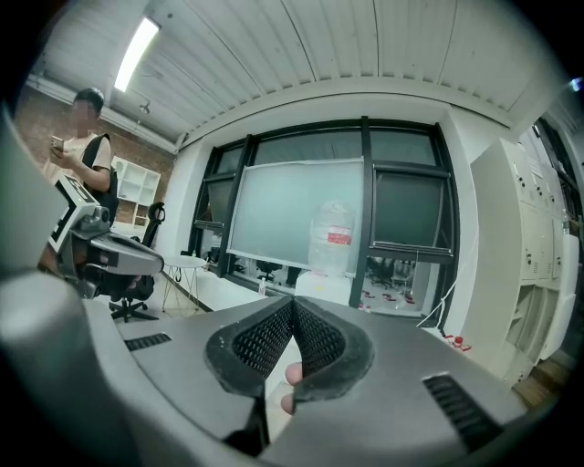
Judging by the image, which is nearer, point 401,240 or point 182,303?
point 401,240

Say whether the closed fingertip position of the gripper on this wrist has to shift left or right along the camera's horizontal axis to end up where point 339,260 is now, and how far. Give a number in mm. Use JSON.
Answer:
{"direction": "right", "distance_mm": 269}

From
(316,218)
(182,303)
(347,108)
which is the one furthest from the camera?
(182,303)

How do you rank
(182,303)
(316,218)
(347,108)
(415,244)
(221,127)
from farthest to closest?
(221,127)
(182,303)
(347,108)
(415,244)
(316,218)

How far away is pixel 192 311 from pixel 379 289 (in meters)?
2.16

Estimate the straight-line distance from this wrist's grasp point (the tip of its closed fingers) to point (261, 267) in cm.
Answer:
172.0

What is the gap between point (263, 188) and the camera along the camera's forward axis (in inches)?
69.59

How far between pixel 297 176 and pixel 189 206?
1960 mm

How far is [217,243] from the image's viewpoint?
6.599 feet

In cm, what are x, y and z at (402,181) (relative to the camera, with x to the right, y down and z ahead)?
(111.9, -48.4, 115.8)

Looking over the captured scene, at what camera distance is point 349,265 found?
4.042 ft

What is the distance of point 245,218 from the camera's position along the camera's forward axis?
1.81 meters

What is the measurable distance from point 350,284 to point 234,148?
9.184 feet

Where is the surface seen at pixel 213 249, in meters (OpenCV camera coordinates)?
(-1.306, 0.344, 2.046)

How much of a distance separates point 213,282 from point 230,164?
1944 mm

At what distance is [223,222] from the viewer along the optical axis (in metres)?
1.92

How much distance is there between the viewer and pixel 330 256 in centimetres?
75.2

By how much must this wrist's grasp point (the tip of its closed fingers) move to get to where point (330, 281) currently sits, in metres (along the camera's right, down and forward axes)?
(0.213, 0.242, 0.617)

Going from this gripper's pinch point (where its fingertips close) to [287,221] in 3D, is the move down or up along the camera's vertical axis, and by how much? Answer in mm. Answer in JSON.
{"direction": "up", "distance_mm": 135}

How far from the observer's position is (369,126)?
1.28 m

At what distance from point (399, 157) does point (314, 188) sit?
1034 mm

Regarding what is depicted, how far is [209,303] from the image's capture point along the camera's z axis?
4.606ft

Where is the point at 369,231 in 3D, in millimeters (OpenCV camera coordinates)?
(680, 26, 1153)

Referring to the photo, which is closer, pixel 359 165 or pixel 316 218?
pixel 316 218

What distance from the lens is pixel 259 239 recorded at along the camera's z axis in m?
1.68

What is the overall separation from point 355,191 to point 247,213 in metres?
1.35

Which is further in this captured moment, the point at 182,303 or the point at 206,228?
the point at 206,228
